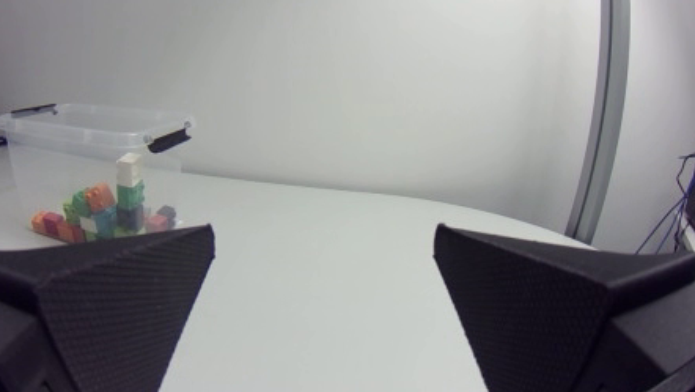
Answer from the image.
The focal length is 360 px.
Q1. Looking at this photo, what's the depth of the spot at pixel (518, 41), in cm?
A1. Approximately 73.1 cm

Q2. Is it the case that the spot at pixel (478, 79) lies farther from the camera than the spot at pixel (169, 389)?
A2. Yes

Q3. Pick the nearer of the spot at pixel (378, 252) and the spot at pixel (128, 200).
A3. The spot at pixel (128, 200)

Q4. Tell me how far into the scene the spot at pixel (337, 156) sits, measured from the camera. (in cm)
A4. Approximately 80.6 cm

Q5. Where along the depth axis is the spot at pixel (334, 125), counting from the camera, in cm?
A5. Approximately 78.1 cm

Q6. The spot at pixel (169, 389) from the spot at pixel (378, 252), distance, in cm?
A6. Approximately 36.4 cm

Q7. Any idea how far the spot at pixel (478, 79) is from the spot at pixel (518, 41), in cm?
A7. Approximately 14.5 cm

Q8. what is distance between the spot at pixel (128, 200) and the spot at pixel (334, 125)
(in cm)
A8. Approximately 50.1 cm

